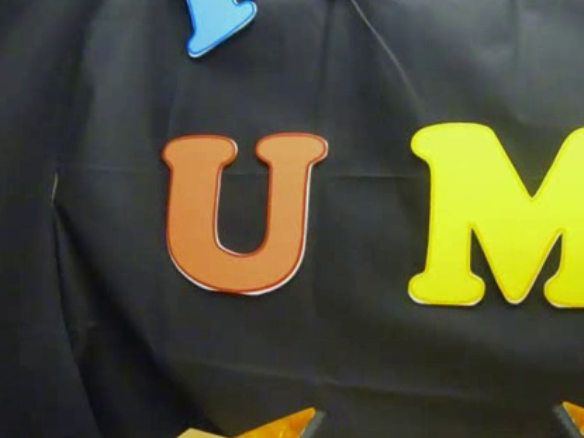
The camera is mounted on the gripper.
| pixel <449, 418> camera range | 0.576 m |
| pixel <501, 133> camera depth | 0.558 m |
| distance camera to pixel <487, 364> | 0.551 m |
| camera depth of pixel <279, 38> | 0.700 m |
| depth at pixel <237, 261> | 0.720 m |
